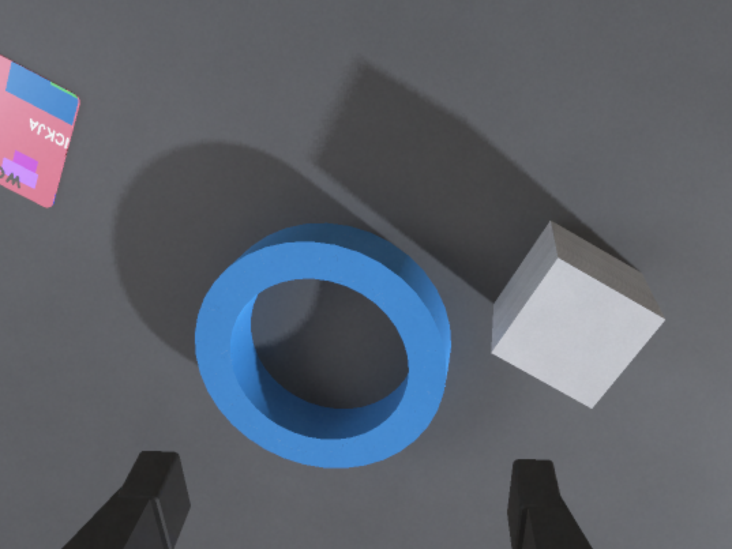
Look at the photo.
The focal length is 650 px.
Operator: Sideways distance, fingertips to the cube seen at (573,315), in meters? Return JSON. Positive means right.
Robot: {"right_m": 0.070}
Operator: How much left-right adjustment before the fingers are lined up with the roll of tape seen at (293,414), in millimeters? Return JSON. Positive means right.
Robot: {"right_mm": -40}
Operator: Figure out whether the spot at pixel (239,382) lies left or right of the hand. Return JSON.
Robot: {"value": "left"}
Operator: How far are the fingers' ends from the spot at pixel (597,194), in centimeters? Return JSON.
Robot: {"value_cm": 15.1}
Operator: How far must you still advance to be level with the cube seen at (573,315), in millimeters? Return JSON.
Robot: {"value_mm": 76}
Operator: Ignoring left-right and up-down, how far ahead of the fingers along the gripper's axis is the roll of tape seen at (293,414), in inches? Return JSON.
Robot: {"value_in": 4.3}
